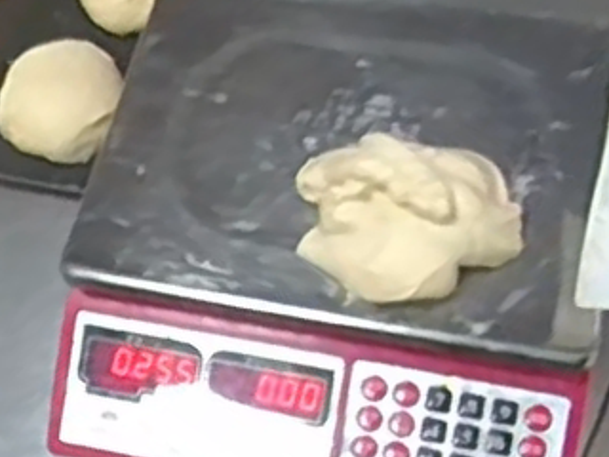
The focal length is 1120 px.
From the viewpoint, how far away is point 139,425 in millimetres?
638

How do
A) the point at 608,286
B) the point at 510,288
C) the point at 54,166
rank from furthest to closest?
the point at 54,166, the point at 510,288, the point at 608,286

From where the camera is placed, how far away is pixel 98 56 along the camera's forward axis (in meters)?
0.800

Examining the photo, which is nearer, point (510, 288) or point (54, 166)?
point (510, 288)

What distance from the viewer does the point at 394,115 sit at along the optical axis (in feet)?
2.166

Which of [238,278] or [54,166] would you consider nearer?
[238,278]

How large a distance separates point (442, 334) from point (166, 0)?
277 millimetres

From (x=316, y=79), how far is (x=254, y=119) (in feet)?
0.148

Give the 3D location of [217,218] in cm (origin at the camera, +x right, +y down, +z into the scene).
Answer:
(-4.9, -0.6, 63.3)

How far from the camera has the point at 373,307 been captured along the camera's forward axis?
59.4cm

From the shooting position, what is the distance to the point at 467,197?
0.590 meters

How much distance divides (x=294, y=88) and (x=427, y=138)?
0.086 meters

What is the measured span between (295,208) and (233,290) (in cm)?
6.1

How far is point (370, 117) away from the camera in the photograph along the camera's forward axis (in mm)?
661

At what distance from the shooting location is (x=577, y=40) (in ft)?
2.240

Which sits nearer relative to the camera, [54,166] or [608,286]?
[608,286]

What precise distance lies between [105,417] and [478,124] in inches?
10.72

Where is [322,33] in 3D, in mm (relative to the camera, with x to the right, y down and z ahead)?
(11, -116, 688)

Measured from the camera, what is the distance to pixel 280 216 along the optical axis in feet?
2.072

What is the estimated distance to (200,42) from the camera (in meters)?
0.697

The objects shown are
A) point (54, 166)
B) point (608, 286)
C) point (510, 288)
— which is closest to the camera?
point (608, 286)

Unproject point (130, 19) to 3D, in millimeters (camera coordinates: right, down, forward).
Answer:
(-125, -148, 820)

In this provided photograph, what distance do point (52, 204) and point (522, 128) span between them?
0.316m
